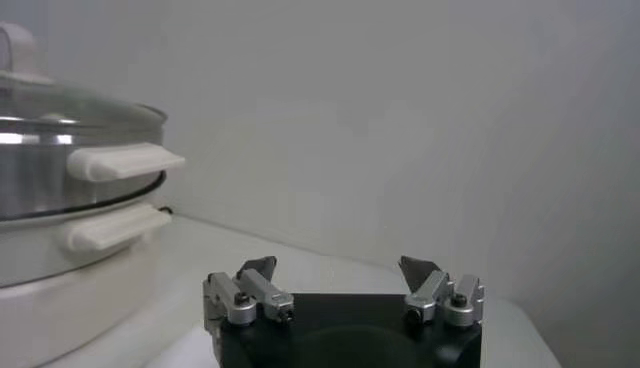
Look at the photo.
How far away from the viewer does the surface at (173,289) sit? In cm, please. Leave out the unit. 43.1
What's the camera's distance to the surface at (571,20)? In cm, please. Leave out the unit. 44.0
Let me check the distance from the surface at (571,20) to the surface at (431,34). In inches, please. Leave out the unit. 7.1
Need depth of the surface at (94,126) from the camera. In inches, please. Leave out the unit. 10.2
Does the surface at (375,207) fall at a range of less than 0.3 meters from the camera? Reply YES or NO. NO
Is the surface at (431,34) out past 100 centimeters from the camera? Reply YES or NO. NO
